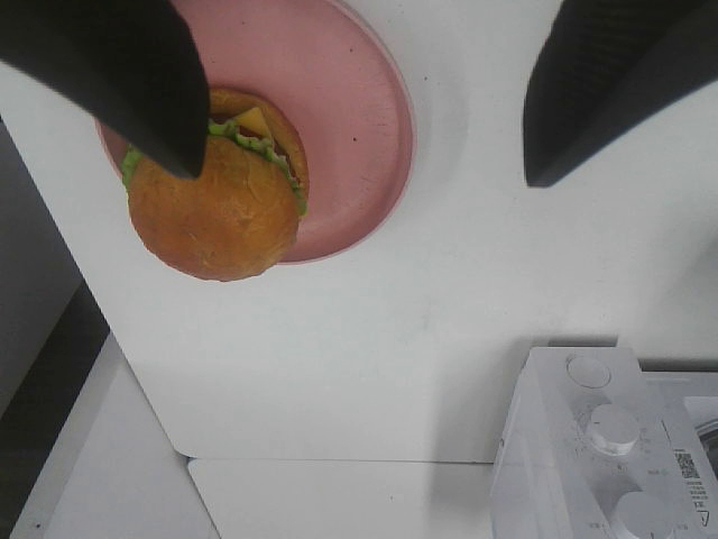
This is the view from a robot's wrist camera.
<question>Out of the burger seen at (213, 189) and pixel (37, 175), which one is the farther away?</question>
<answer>Pixel (37, 175), by depth.</answer>
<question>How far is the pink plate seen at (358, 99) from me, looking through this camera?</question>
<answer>14.3in, roughly.</answer>
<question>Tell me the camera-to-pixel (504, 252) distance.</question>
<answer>18.0in from the camera.</answer>
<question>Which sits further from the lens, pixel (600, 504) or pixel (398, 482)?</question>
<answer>Pixel (398, 482) is the more distant one.</answer>
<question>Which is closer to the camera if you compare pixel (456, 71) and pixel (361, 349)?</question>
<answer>The closer one is pixel (456, 71).</answer>
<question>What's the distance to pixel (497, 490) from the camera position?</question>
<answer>Close to 25.0in.</answer>
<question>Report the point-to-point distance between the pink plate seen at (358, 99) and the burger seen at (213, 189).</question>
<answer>Estimated: 4.6in.</answer>
